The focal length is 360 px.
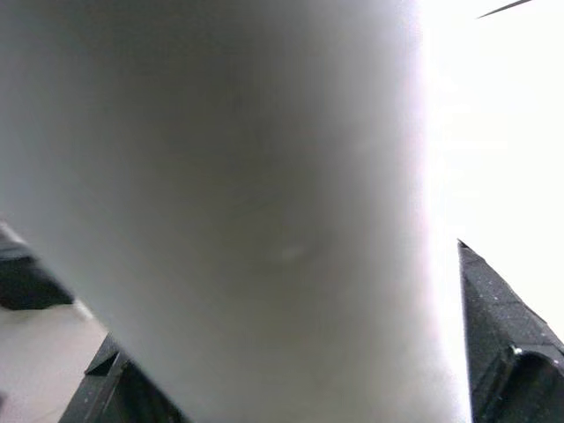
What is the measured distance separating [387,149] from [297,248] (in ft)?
0.05

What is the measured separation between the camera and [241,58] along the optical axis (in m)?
0.03

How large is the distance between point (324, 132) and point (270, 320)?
2.6 cm

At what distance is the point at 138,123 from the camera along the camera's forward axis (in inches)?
1.35

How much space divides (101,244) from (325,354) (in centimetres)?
3.6

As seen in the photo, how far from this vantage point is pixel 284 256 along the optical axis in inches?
1.61

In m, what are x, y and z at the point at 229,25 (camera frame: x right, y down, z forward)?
(-0.005, -0.017, 0.033)

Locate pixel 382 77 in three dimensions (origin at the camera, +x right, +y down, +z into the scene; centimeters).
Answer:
(1.0, -1.4, 3.7)

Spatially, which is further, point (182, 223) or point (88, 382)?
point (88, 382)

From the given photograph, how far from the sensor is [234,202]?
0.125ft

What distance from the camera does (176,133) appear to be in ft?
0.11

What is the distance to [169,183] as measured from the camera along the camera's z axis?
0.04m

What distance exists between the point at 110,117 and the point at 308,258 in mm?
26

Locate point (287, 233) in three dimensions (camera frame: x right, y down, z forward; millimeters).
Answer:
(0, 3, 38)

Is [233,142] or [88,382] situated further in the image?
[88,382]

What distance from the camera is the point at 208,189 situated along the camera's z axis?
38 mm

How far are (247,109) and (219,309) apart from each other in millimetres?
29

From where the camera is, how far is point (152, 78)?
0.109ft

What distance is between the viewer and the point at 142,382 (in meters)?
0.06
